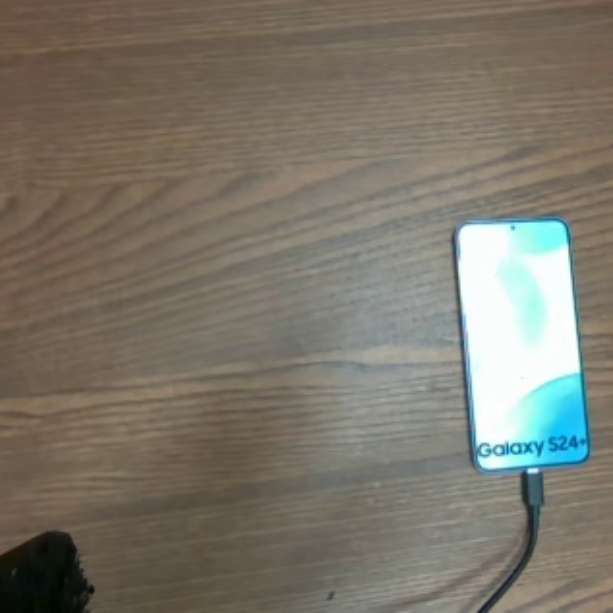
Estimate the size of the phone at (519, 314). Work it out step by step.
Real size: about 15.6 cm
Opposite edges: (511, 222), (533, 466)
Size in pixels = sqrt((533 - 511)^2 + (466 - 222)^2) = 245 px
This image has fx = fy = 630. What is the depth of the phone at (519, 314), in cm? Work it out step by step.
Distance from the camera = focal length * real size / size in pixels = 630 * 15.6 / 245 = 40.1 cm
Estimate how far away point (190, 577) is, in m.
0.372
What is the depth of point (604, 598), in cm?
40.0
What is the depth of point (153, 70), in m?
0.394
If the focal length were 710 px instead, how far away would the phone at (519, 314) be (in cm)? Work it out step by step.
Distance from the camera = focal length * real size / size in pixels = 710 * 15.6 / 245 = 45.2 cm
